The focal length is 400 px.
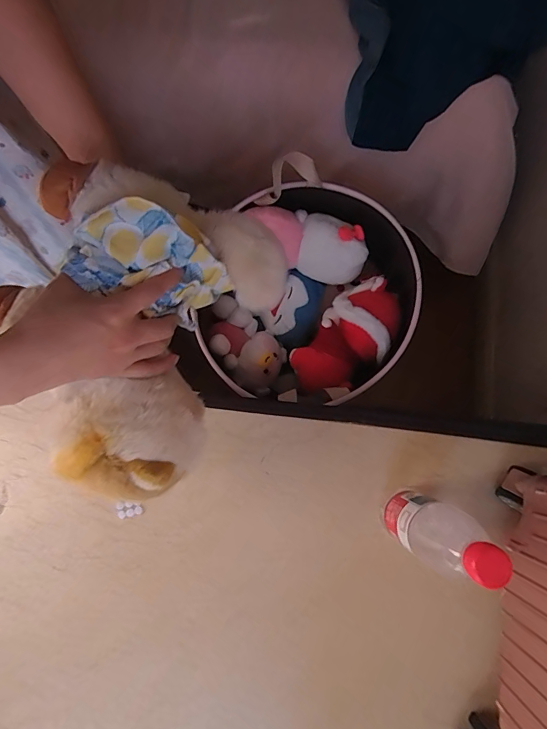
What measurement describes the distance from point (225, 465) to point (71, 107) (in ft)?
1.353

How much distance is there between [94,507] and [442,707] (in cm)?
48.5

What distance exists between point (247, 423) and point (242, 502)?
10.2cm

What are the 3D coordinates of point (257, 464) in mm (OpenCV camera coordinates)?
(-21, 131, 529)

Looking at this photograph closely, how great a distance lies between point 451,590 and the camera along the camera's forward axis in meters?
0.487

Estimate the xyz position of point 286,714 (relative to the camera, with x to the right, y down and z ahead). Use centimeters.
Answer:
(1.6, 41.7, 48.0)

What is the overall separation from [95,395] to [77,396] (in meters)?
0.019

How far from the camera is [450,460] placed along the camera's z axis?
0.518 m

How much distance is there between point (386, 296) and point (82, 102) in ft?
1.545

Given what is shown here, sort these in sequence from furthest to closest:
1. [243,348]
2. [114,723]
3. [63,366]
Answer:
1. [243,348]
2. [114,723]
3. [63,366]

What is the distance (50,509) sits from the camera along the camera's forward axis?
519mm

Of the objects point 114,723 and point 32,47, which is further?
point 114,723

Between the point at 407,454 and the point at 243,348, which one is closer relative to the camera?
the point at 407,454

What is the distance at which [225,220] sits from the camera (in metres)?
0.358

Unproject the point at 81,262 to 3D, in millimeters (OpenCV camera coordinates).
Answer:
(-150, -79, 313)

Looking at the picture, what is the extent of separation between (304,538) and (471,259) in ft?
2.328

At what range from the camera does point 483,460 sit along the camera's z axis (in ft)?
1.690

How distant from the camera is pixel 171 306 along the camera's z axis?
1.197ft

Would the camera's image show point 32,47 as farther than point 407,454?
No

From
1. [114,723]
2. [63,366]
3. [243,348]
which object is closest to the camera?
[63,366]

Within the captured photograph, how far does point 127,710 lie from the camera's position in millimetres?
483

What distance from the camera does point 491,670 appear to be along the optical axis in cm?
47.0

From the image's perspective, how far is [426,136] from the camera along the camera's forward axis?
0.711 meters
